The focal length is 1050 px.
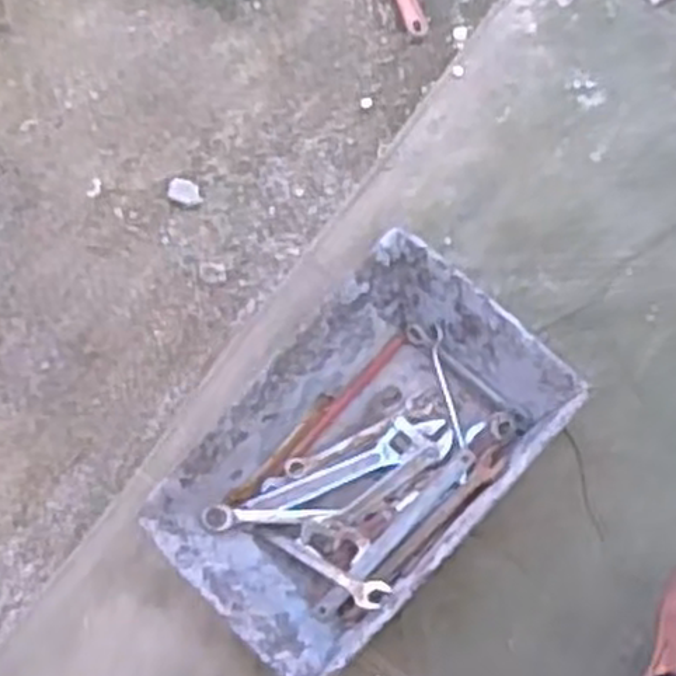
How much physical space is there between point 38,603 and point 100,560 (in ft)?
0.322

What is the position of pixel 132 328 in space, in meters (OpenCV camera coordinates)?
(-0.274, -0.008, 1.459)

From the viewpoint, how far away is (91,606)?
1.362 meters

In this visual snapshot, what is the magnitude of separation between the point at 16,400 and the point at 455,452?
2.020 feet

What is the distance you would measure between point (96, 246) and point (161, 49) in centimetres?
28.5

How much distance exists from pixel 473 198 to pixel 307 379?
0.327 meters

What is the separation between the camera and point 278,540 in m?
1.290

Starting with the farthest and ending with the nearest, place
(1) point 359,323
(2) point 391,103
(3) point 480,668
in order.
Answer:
(2) point 391,103 > (1) point 359,323 > (3) point 480,668

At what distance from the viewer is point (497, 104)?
140.6 centimetres

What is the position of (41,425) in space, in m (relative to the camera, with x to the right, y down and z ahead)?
(-0.398, 0.123, 1.458)

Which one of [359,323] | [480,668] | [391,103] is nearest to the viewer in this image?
[480,668]

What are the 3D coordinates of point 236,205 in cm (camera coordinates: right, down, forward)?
(-13.4, -17.4, 146.9)

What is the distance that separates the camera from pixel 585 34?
1.395 m

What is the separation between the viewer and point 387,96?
1.453 m

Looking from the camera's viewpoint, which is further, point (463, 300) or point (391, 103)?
point (391, 103)

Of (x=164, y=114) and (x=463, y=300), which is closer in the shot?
(x=463, y=300)

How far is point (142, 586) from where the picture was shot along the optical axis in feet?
4.517

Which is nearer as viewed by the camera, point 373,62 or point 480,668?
point 480,668

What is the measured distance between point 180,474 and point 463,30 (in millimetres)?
698

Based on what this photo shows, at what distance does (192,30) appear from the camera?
1.527m

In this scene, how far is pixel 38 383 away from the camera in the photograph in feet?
4.828

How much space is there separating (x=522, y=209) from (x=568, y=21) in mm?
264

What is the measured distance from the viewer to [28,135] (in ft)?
5.090
